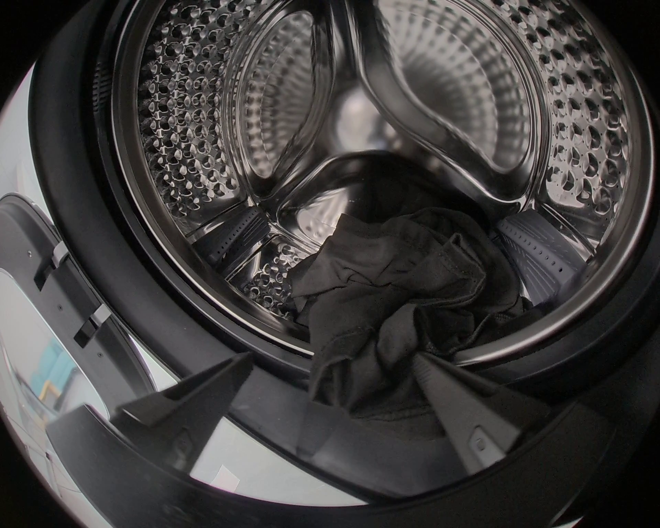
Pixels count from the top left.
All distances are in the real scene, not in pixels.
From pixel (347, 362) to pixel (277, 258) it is 273mm.
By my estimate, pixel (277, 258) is 337mm from the camera.
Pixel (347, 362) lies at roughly 97mm from the camera.
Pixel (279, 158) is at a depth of 273mm.
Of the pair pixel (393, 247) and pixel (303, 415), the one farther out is pixel (393, 247).
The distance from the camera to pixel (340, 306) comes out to 128mm.
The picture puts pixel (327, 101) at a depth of 171mm.
